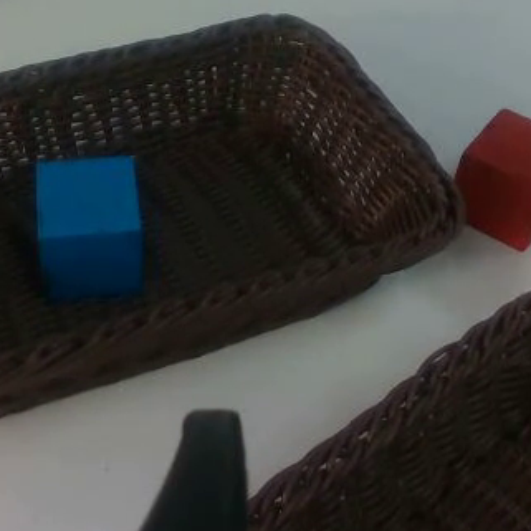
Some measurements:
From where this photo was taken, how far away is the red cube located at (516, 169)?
541 millimeters
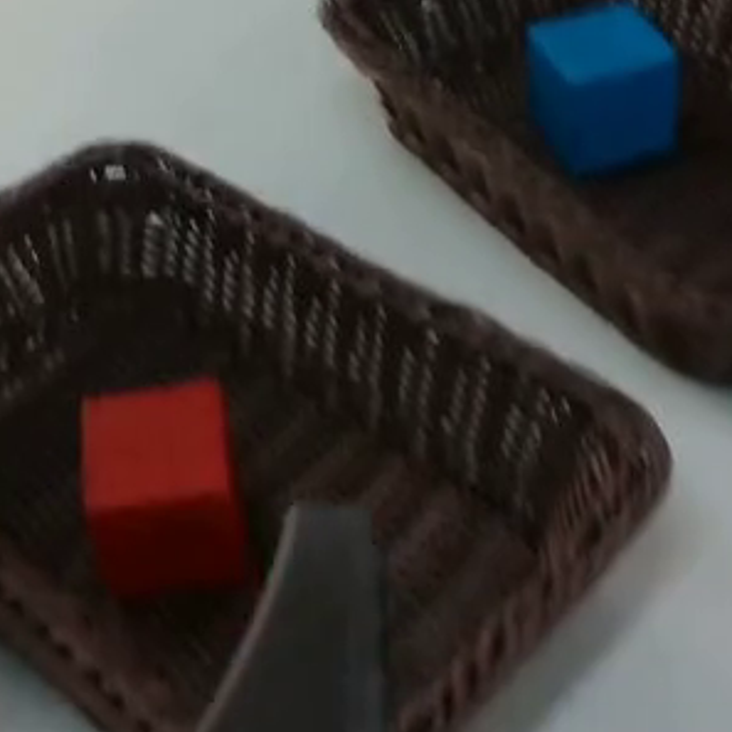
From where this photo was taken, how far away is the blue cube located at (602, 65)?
637 millimeters
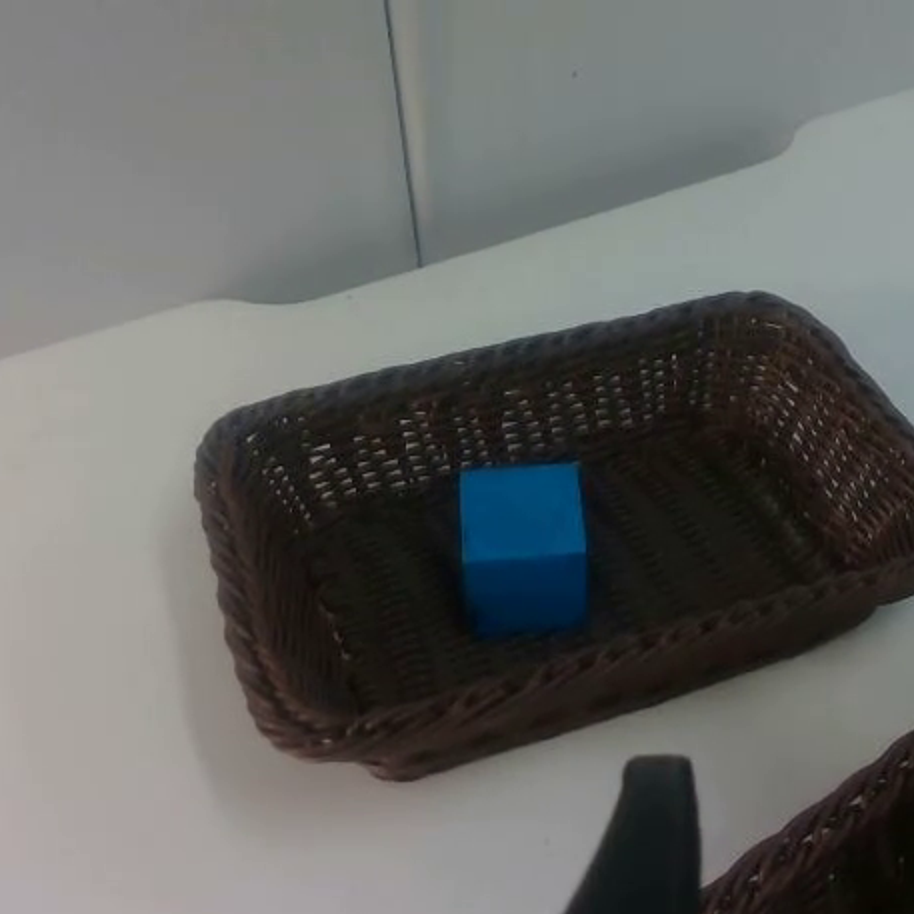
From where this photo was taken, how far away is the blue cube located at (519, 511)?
495 millimeters
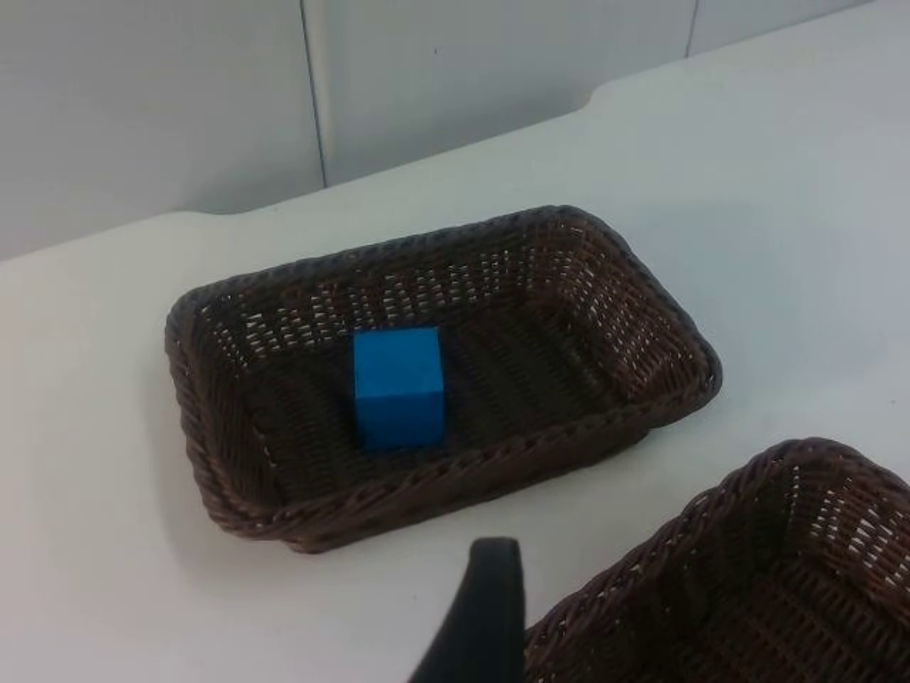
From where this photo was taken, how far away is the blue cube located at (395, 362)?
494 millimeters
